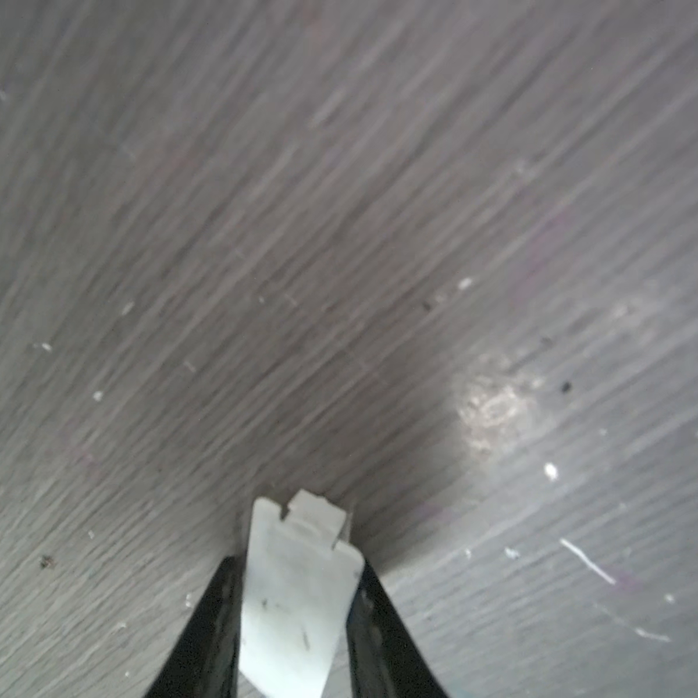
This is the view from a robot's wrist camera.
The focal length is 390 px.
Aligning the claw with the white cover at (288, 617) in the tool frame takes 0.0in left and 0.3in down.
